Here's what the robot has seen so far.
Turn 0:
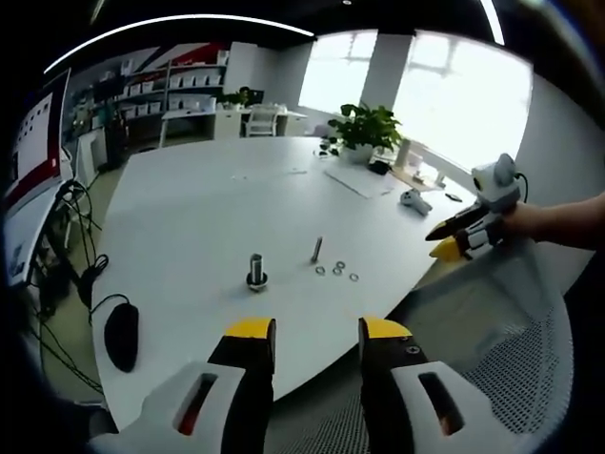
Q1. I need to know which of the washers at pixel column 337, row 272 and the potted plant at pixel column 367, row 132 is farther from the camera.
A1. the potted plant

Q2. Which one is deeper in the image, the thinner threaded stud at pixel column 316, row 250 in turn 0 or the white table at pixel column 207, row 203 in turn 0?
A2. the white table

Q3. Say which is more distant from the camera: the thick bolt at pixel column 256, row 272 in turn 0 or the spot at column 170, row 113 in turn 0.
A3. the spot at column 170, row 113 in turn 0

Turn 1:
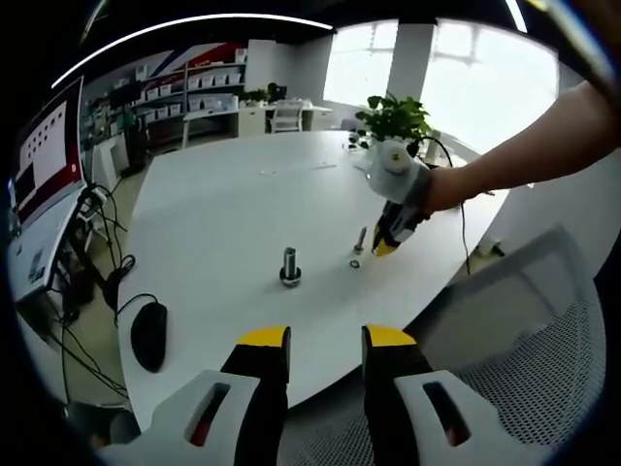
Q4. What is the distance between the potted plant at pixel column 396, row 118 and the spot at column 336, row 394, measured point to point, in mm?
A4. 1117 millimetres

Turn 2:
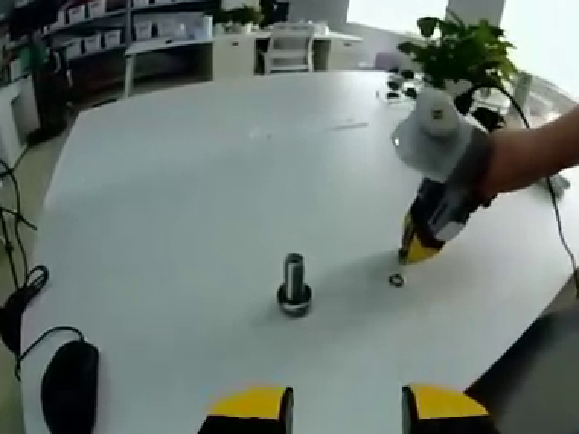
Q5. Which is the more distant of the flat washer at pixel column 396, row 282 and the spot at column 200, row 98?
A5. the spot at column 200, row 98

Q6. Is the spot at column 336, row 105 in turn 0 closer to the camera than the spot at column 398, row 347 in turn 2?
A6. no

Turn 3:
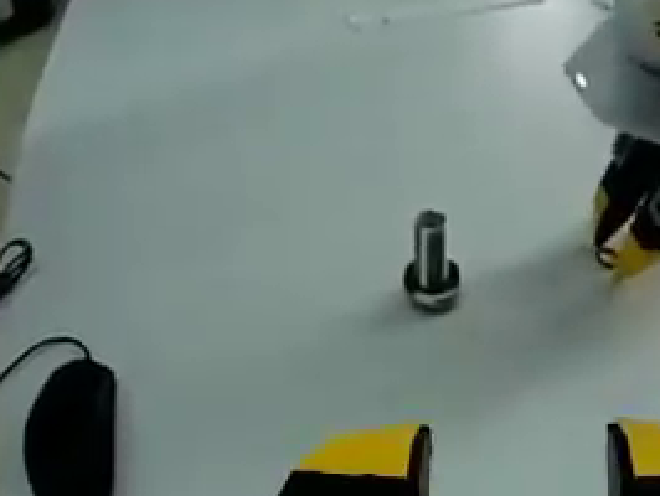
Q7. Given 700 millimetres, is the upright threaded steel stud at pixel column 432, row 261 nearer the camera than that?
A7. yes

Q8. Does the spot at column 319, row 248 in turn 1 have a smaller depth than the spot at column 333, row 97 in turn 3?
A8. yes

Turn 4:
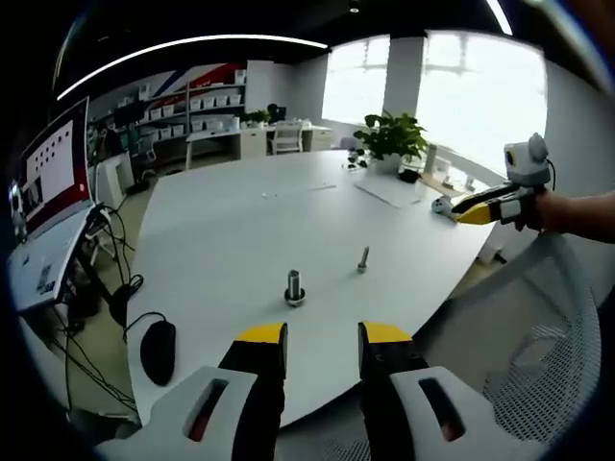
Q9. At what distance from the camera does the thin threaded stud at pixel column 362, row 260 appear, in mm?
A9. 411 millimetres

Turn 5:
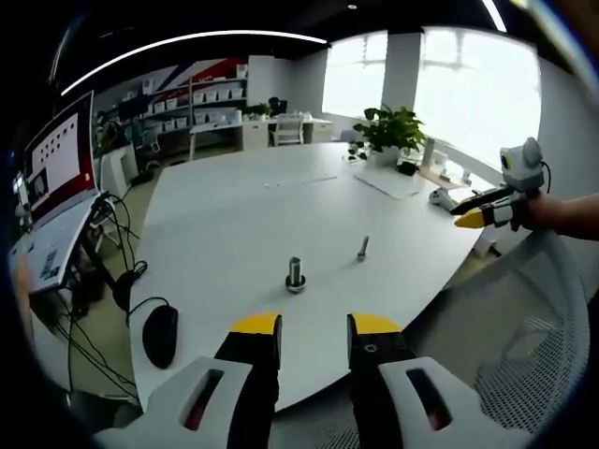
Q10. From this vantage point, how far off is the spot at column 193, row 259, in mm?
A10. 372 millimetres

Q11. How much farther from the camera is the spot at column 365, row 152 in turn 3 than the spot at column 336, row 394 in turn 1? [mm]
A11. 248 millimetres

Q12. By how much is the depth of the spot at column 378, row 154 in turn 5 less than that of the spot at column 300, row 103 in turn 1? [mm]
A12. 1833 millimetres

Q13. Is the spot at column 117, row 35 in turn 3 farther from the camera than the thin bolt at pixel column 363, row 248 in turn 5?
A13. yes

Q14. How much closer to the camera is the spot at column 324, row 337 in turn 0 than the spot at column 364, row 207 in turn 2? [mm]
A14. 205 millimetres

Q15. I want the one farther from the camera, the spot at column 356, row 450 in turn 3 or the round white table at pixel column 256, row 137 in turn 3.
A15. the round white table at pixel column 256, row 137 in turn 3

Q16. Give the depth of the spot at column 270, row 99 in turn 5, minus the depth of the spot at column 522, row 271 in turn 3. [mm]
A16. 3398 millimetres

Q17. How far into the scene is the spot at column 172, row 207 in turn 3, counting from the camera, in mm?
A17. 432 millimetres

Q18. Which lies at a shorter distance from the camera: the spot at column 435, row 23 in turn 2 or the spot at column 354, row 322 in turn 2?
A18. the spot at column 354, row 322 in turn 2

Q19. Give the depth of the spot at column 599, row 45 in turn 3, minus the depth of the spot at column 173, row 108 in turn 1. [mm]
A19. -3234 millimetres

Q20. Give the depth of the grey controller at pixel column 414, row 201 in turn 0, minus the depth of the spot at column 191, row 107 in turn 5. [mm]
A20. -3256 millimetres

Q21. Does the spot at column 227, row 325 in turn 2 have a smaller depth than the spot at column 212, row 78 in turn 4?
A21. yes

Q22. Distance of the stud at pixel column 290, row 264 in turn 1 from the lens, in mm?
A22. 304 millimetres

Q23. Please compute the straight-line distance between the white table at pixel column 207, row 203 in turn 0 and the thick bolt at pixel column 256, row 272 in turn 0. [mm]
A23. 307 millimetres

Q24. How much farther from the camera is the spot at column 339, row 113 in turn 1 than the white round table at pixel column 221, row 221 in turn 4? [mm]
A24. 3352 millimetres

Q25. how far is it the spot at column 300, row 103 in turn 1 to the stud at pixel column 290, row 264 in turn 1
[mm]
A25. 3351 millimetres

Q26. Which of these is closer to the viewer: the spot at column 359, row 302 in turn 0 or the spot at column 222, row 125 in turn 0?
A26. the spot at column 359, row 302 in turn 0

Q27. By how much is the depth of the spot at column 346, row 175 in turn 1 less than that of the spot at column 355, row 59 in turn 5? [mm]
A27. 2242 millimetres

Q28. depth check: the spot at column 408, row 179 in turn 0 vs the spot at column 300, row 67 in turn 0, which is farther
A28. the spot at column 300, row 67 in turn 0

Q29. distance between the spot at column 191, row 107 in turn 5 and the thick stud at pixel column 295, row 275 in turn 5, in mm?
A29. 5898 millimetres

